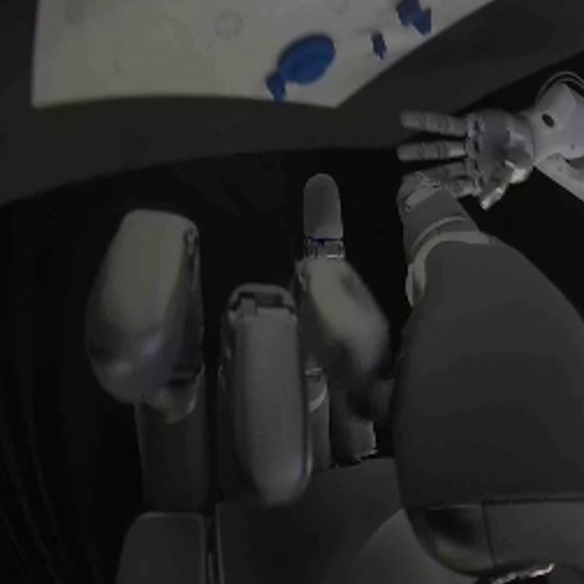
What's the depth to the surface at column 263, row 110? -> 15.2 inches
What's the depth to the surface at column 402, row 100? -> 20.0 inches
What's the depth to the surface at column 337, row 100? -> 17.0 inches
